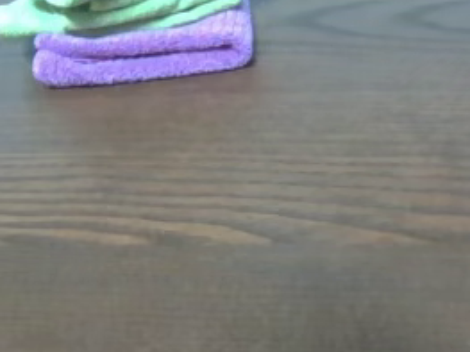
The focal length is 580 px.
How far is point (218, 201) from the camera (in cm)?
31.2
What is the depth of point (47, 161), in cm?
35.0
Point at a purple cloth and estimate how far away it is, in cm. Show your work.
Position in the image: (204, 47)
Endpoints: (34, 76), (251, 24)
Size in the image = sqrt((251 - 34)**2 + (76 - 24)**2) = 223 px
Actual size ~ 15.5 cm
Depth = focal length * actual size / size in the image = 580 * 15.5 / 223 = 40.3 cm
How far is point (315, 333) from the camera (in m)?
0.247
